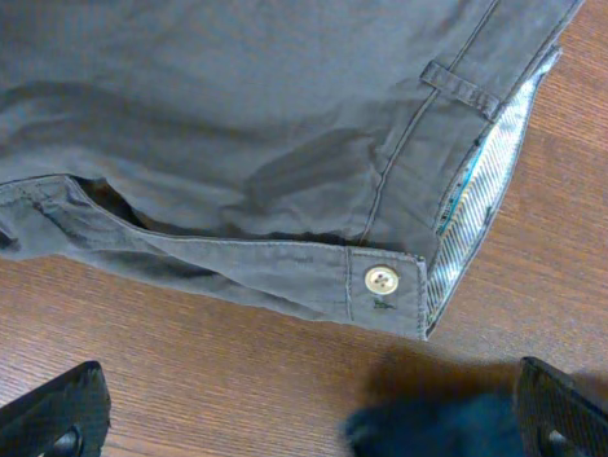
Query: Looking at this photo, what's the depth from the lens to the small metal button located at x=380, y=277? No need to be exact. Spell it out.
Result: eight inches
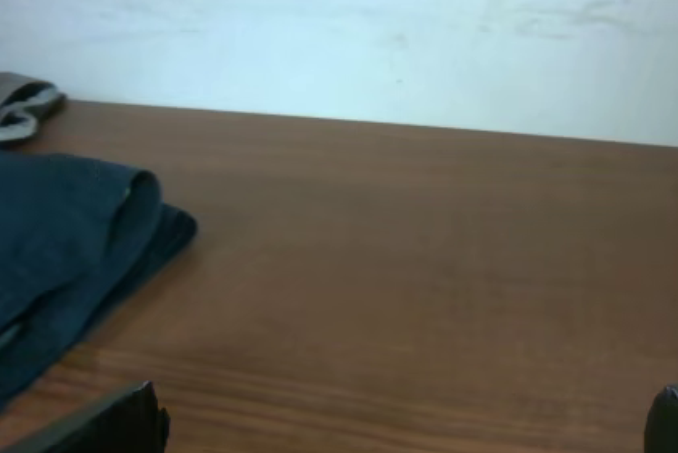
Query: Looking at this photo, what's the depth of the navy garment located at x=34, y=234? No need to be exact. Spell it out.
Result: fourteen inches
